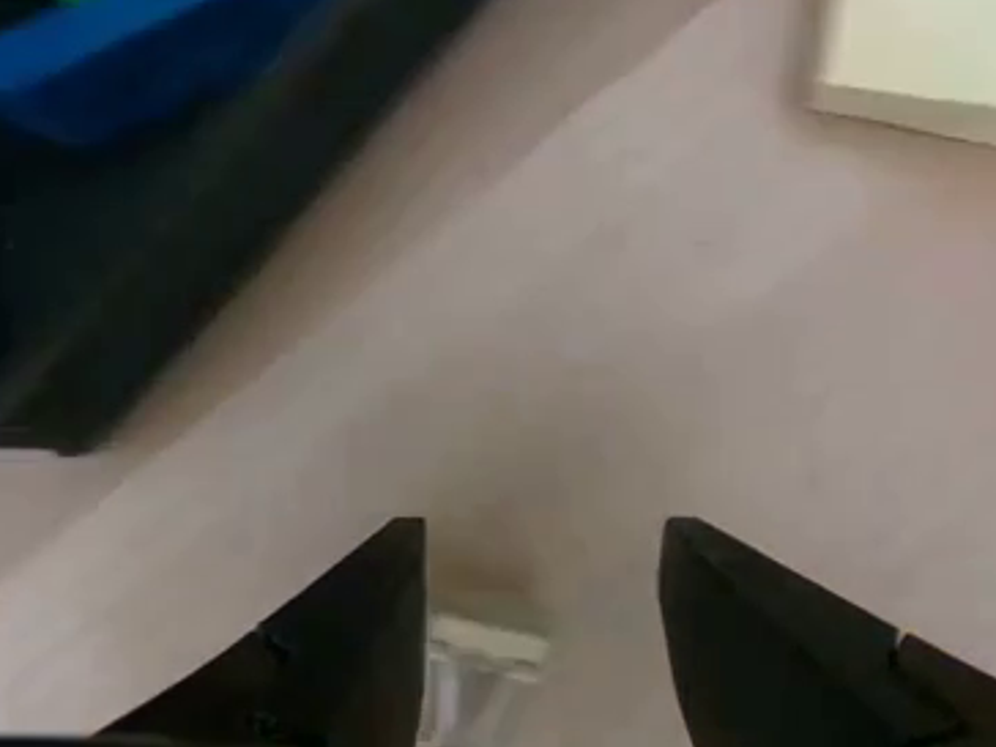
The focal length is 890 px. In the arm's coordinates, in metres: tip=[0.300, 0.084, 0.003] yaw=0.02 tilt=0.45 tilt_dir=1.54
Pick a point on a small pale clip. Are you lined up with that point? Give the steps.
Small pale clip: at (472, 682)
Where the gripper would land: (510, 548)
Offset right in the picture: about -0.005 m
Offset up in the picture: about -0.018 m
Picture right, in the arm's axes = (cos(yaw), sin(yaw)) = (cos(0.02), sin(0.02)) = (1.000, 0.020)
Picture up, in the arm's axes = (-sin(yaw), cos(yaw)) = (-0.020, 1.000)
Move = offset right * picture right + offset up * picture up = -0.005 * (1.000, 0.020) + (-0.018) * (-0.020, 1.000) = (-0.005, -0.018) m
New position = tip + move = (0.300, 0.084) + (-0.005, -0.018) = (0.295, 0.066) m
Length of the move = sqrt((-0.005)^2 + (-0.018)^2) = 0.019 m
Lined up (within 0.02 m)? 0.019 < 0.02, so yes
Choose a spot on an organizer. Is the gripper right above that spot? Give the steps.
Organizer: at (23, 258)
Where the gripper would land: (510, 548)
Offset right in the picture: about -0.066 m
Offset up in the picture: about 0.039 m
Picture right, in the arm's axes = (cos(yaw), sin(yaw)) = (cos(0.02), sin(0.02)) = (1.000, 0.020)
Picture up, in the arm's axes = (-sin(yaw), cos(yaw)) = (-0.020, 1.000)
Move = offset right * picture right + offset up * picture up = -0.066 * (1.000, 0.020) + 0.039 * (-0.020, 1.000) = (-0.067, 0.038) m
New position = tip + move = (0.300, 0.084) + (-0.067, 0.038) = (0.233, 0.122) m
Length of the move = sqrt((-0.067)^2 + 0.038^2) = 0.077 m
Lined up (within 0.02 m)? 0.077 >= 0.02, so no
